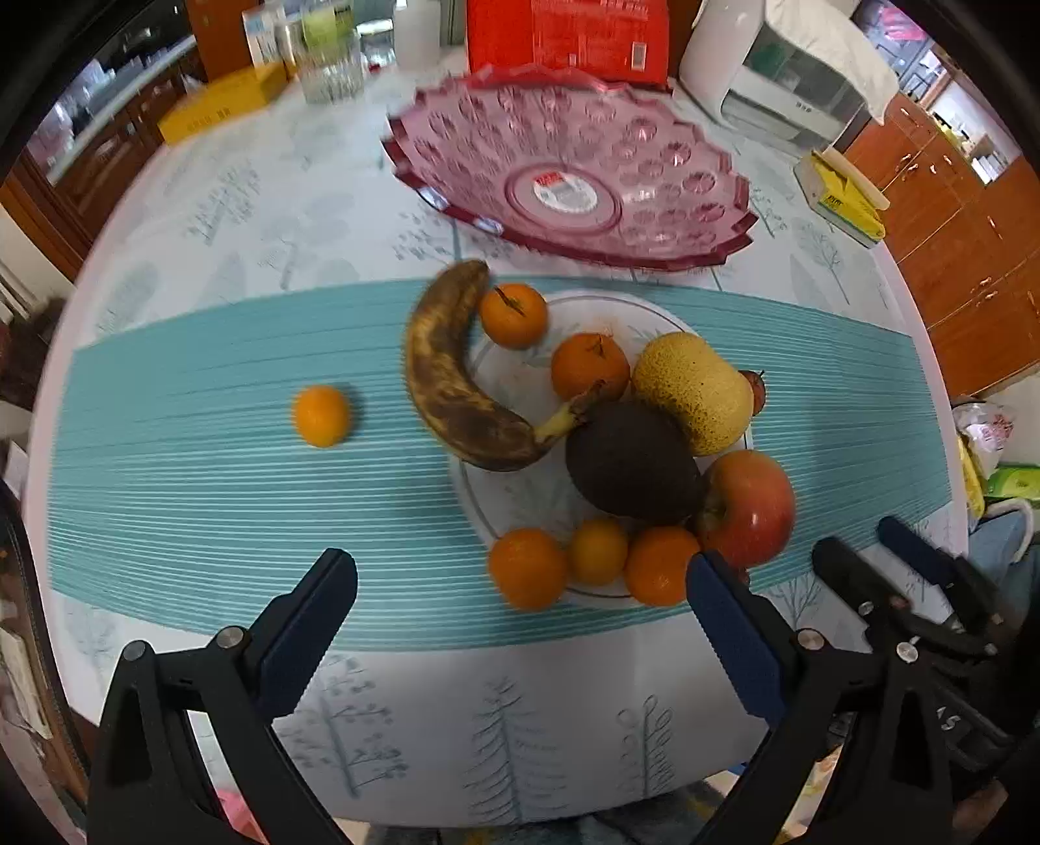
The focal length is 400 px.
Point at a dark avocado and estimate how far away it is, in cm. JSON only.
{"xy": [630, 461], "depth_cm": 17.9}
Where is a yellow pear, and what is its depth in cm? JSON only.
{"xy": [680, 374], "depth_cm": 18.6}
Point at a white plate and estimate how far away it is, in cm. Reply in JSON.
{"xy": [536, 497], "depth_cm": 22.1}
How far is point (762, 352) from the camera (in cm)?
27.2
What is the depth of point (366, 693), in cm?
17.9
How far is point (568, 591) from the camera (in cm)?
20.9
